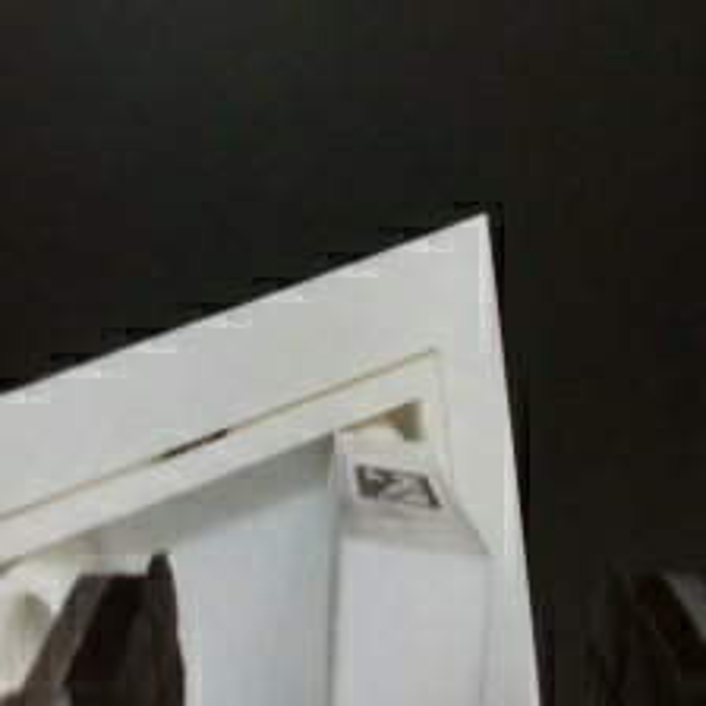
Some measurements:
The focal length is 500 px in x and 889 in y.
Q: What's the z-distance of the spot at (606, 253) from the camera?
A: Approximately 19.2 centimeters.
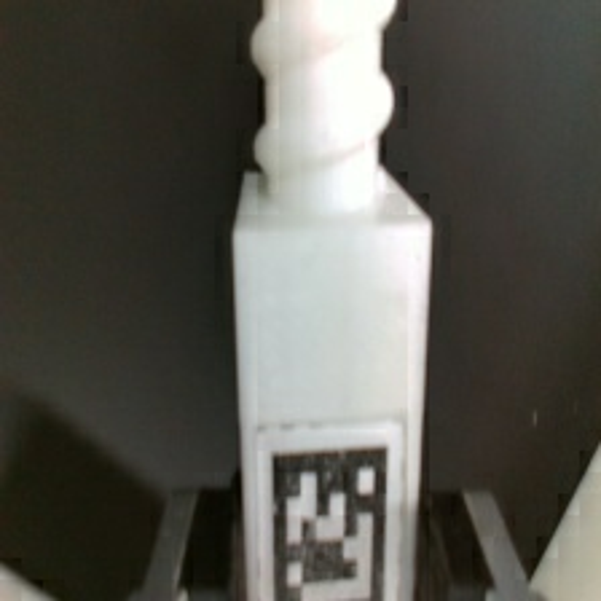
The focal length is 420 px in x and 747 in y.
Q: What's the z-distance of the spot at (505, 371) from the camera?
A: Approximately 12.0 centimeters.
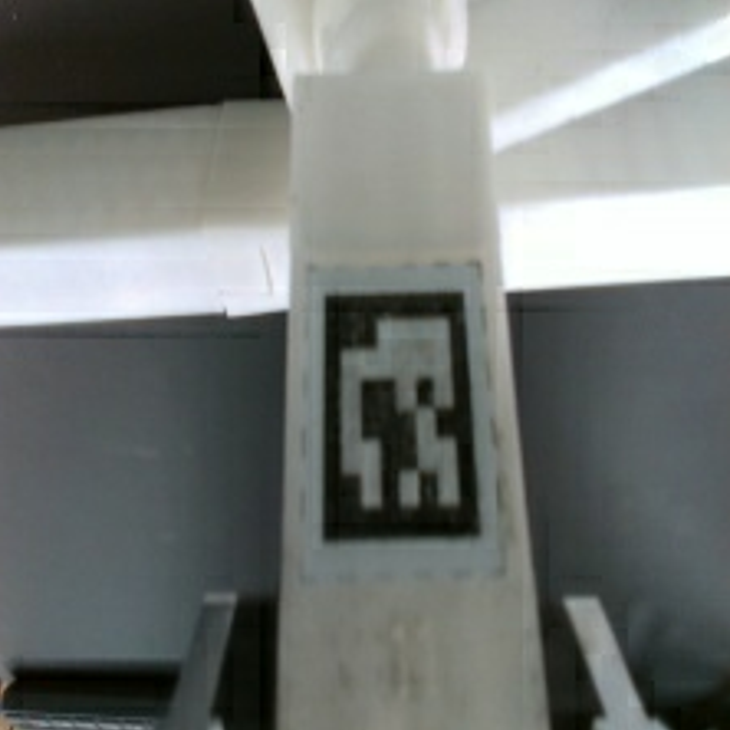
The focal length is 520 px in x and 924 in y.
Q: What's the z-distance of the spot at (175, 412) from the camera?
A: Approximately 24.2 centimeters.
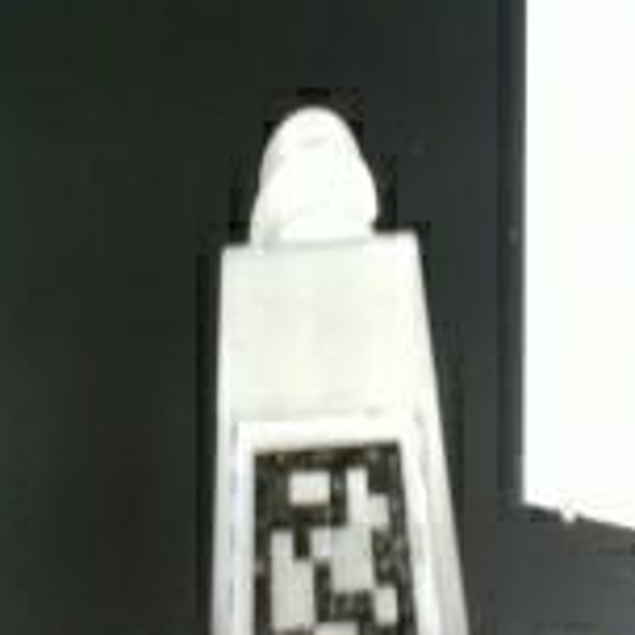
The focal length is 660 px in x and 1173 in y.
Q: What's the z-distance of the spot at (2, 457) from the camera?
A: Approximately 18.4 centimeters.
